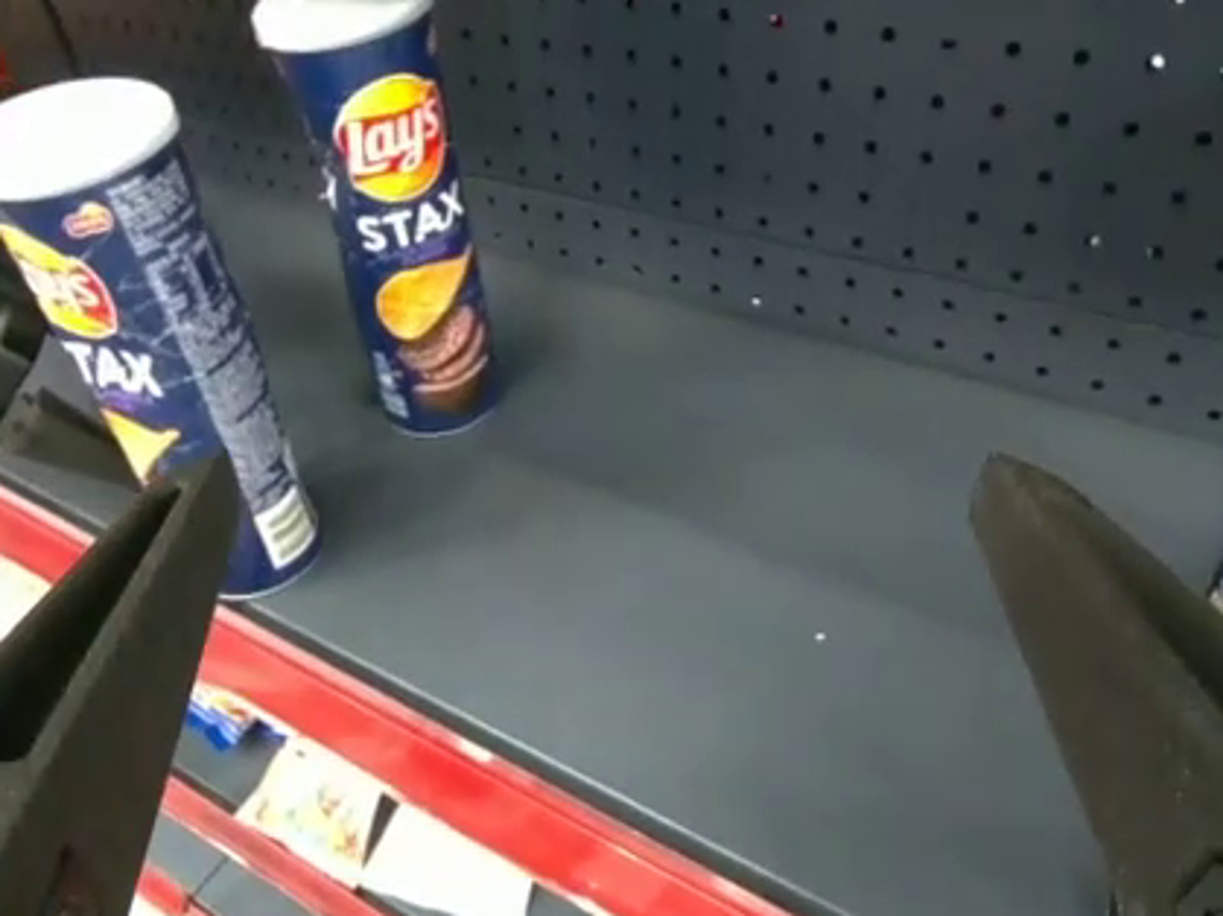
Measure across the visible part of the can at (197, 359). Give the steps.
Physical size ≈ 20.9 cm
Edge pixels: (37, 92), (315, 555)
Size in the image = sqrt((315 - 37)^2 + (555 - 92)^2) = 540 px
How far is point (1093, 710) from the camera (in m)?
0.097
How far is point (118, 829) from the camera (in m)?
0.088
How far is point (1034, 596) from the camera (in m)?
0.109
